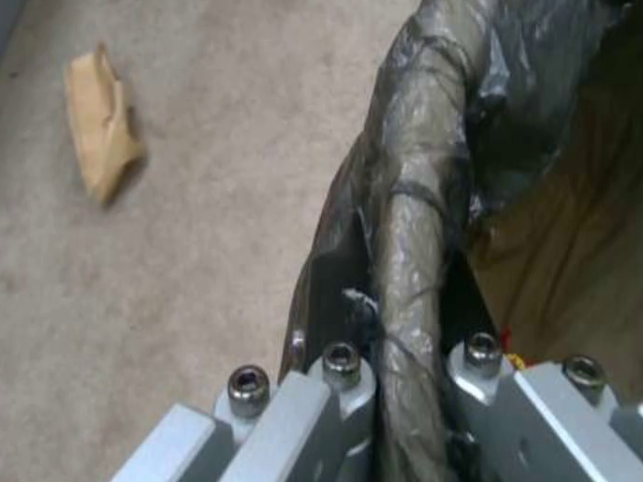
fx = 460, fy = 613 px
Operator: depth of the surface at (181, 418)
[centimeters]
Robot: 8.0 centimeters
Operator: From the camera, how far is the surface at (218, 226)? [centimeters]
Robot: 60.7 centimeters
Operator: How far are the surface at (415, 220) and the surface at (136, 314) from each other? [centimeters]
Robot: 51.0 centimeters
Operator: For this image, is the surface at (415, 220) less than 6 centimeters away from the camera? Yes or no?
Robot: no
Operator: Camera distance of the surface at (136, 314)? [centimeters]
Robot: 55.0 centimeters
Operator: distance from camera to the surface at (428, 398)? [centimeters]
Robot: 9.4 centimeters
